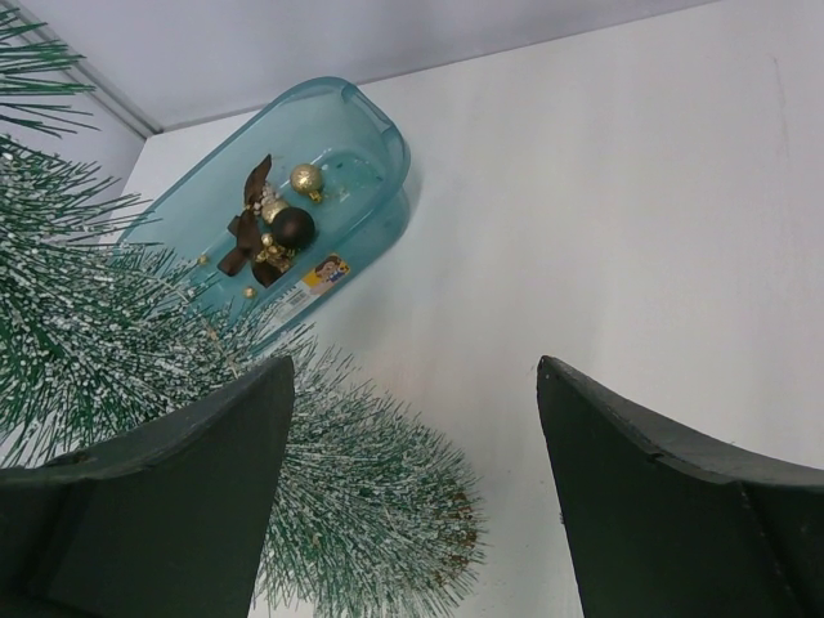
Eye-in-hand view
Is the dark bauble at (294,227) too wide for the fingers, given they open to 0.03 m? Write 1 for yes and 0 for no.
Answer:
1
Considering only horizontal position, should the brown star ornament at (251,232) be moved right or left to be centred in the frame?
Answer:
Right.
